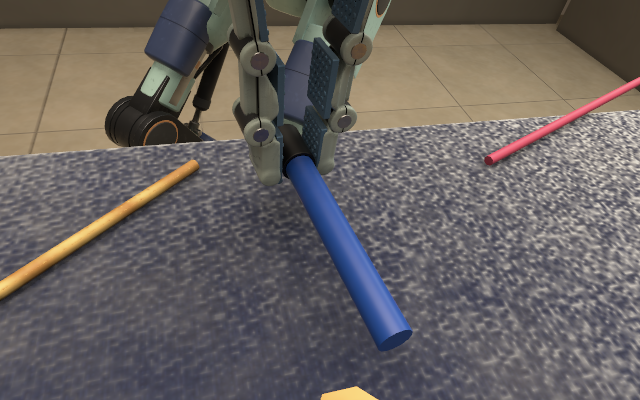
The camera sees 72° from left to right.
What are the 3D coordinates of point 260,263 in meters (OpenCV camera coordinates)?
(-0.034, 0.036, 0.251)

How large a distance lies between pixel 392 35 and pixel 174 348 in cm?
215.3

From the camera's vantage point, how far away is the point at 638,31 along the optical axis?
196.5 centimetres

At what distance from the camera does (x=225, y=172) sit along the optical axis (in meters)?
0.301

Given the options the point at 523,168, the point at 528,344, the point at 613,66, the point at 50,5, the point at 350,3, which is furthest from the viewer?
the point at 613,66

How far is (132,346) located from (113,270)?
48 mm

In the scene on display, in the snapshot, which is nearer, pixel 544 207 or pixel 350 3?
pixel 350 3

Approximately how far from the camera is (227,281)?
0.240 meters

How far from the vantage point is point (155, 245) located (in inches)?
9.92

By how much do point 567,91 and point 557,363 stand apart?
2026mm

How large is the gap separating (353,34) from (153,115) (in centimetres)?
64.1

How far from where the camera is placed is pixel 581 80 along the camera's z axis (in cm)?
200.8

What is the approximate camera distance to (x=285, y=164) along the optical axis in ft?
0.790

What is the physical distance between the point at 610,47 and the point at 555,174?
2.259 meters

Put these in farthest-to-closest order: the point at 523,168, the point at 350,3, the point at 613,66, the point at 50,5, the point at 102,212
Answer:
the point at 613,66 > the point at 50,5 > the point at 523,168 > the point at 102,212 > the point at 350,3

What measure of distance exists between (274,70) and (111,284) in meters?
0.141

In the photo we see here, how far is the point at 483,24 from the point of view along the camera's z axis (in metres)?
2.352

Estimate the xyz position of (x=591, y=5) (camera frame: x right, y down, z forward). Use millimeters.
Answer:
(1353, -969, 2177)

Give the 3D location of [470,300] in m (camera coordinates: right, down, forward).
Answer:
(0.086, 0.057, 0.248)

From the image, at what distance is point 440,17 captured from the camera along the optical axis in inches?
88.85

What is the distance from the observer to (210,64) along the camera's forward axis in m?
0.867

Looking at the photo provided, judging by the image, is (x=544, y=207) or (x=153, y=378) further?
(x=544, y=207)

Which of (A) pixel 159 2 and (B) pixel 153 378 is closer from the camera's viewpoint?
(B) pixel 153 378
